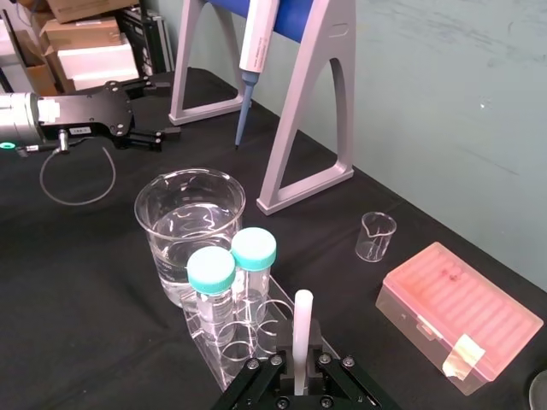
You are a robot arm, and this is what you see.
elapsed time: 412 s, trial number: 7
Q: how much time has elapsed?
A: 412 s
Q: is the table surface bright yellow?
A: no, it's black
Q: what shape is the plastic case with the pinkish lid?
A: rectangular box
Q: what depth is the rod near x=302, y=320 at
[centimetres]
A: 14.6 cm from the camera.
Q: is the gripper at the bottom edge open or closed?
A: closed on a pale rod
